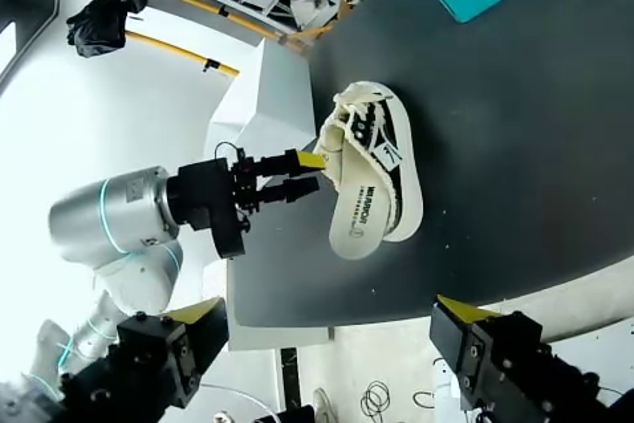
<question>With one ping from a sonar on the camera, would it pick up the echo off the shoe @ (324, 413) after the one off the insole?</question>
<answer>yes</answer>
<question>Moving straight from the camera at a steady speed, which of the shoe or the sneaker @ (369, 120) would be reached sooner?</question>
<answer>the sneaker</answer>
